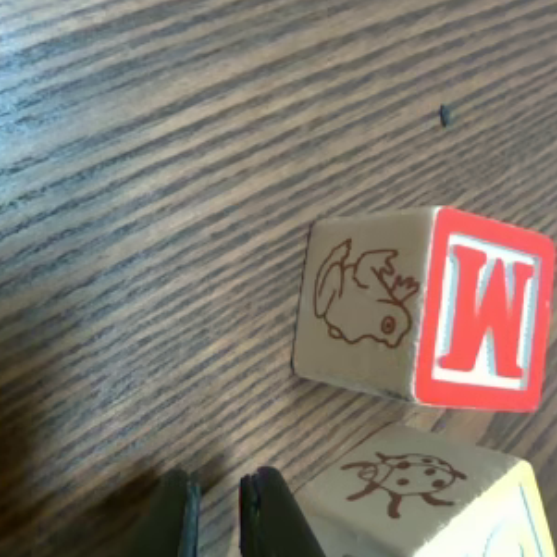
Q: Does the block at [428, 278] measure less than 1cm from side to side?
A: No.
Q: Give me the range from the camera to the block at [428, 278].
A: 8.9cm.
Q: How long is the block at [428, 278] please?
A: 4.2cm.
